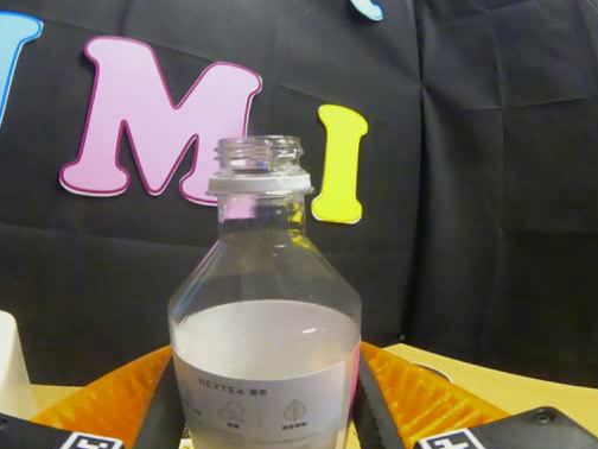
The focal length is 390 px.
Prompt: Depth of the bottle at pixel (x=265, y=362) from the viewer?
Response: about 100 mm

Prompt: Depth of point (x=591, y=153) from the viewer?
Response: about 762 mm

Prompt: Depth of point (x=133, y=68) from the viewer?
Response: about 536 mm

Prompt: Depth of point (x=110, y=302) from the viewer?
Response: about 529 mm

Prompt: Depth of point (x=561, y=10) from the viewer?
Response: about 764 mm

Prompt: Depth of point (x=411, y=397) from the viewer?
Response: about 106 mm

